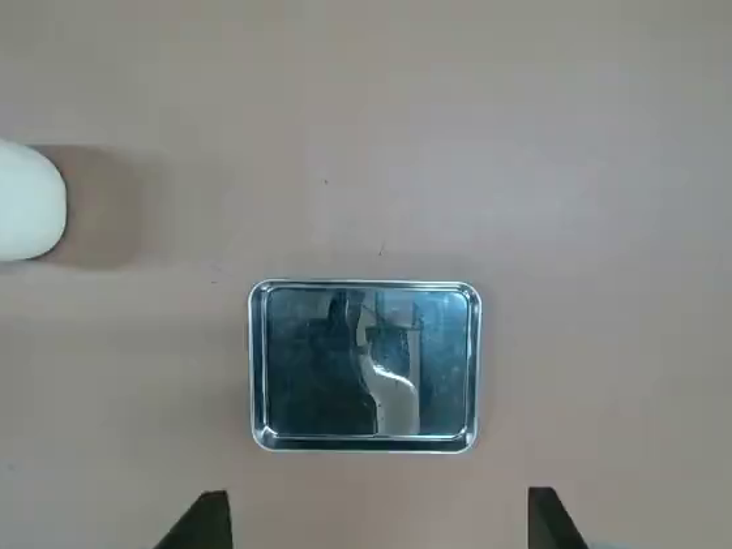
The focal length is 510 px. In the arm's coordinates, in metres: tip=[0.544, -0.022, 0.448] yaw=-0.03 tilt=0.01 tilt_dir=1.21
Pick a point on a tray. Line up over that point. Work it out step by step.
Tray: at (364, 364)
Where the gripper would land: (404, 321)
Offset right in the image ≈ -0.048 m
Offset up in the image ≈ -0.050 m
Image right, in the arm's axes = (cos(yaw), sin(yaw)) = (cos(-0.03), sin(-0.03)) = (1.000, -0.030)
Image up, in the arm's axes = (-sin(yaw), cos(yaw)) = (0.030, 1.000)
Move = offset right · image right + offset up · image up = -0.048 · (1.000, -0.030) + (-0.050) · (0.030, 1.000) = (-0.050, -0.049) m
Goal = tip + move = (0.544, -0.022) + (-0.050, -0.049) = (0.494, -0.071) m
Length of the move = √((-0.050)² + (-0.049)²) = 0.070 m
Lined up already (within 0.02 m)? 0.070 ≥ 0.02, so no
